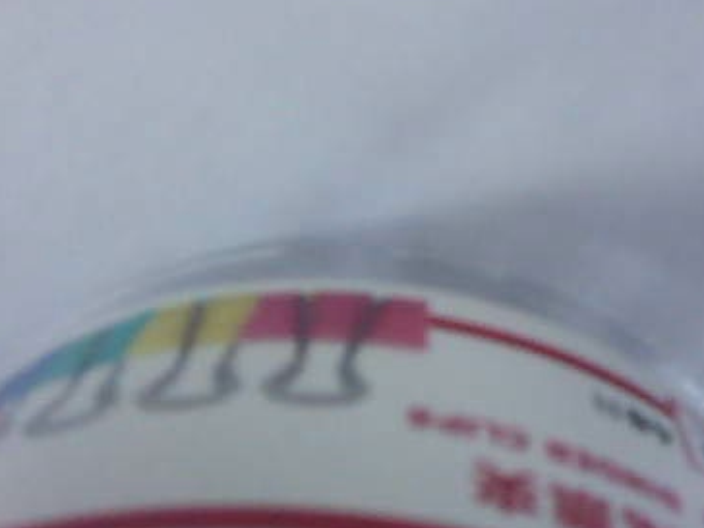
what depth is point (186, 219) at That's 8.6cm.
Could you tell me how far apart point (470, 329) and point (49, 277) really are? Just about 4.6cm.
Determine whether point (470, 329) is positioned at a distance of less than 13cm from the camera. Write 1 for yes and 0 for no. 1
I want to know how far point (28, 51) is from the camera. About 8.2cm.
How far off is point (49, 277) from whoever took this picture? The depth is 9.1cm.
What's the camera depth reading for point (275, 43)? 7.8cm.
